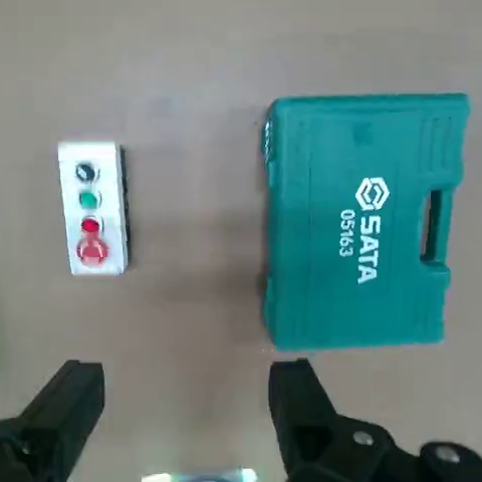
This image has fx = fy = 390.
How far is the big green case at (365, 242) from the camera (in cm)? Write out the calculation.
Real size ~ 33.8 cm
Edges: (365, 97), (366, 346)
Size in pixels = sqrt((366 - 365)**2 + (346 - 97)**2) = 249 px
Depth = focal length * real size / size in pixels = 390 * 33.8 / 249 = 52.9 cm
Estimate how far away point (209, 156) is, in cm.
55.2
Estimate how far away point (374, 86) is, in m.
0.539
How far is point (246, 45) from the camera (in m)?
0.520
